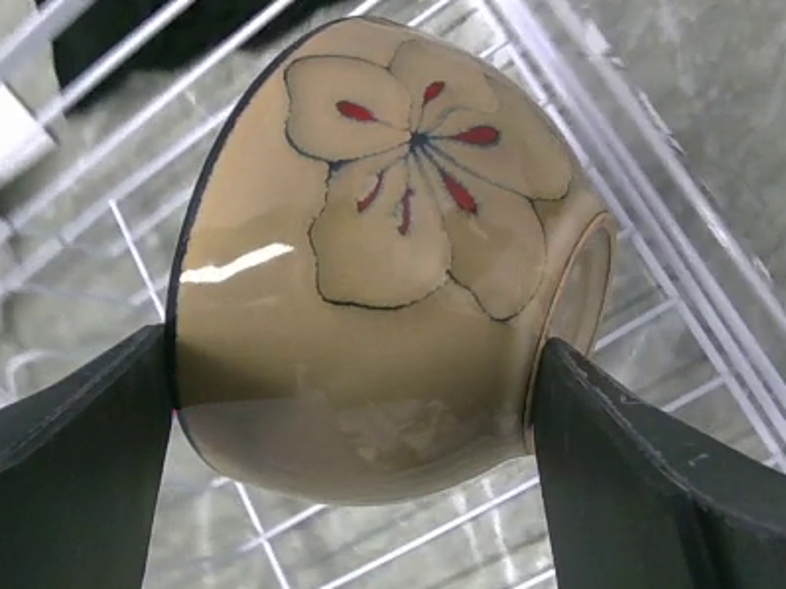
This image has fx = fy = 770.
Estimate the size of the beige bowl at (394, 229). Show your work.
Real size ≈ 9.1 cm
Edges: (316, 499), (464, 54)
Apparent size = √((464 - 316)² + (499 - 54)²) = 469 px
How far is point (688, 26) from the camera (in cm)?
29.5
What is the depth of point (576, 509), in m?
0.12
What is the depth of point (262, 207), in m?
0.13
